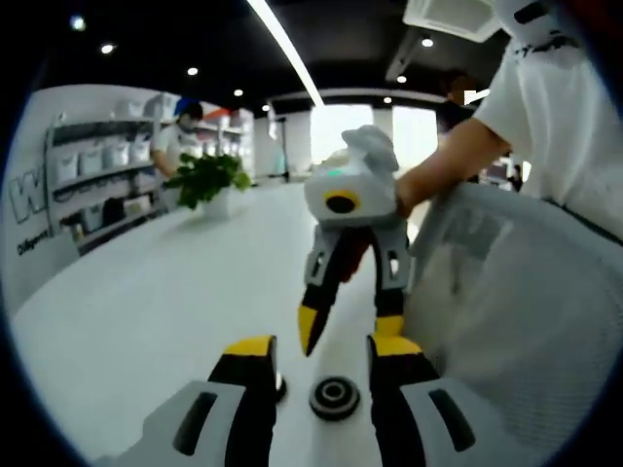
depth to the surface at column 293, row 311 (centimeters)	27.3
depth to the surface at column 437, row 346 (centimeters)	18.5
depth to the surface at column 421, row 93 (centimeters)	333.0
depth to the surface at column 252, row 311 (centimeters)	27.3
